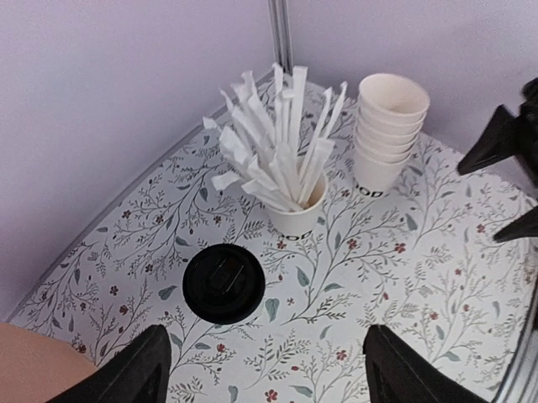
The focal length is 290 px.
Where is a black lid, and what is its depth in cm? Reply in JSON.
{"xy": [223, 277], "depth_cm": 28.1}
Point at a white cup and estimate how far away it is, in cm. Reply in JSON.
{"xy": [296, 226], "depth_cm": 36.0}
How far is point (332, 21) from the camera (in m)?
0.533
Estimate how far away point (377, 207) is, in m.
0.438
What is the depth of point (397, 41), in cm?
46.6
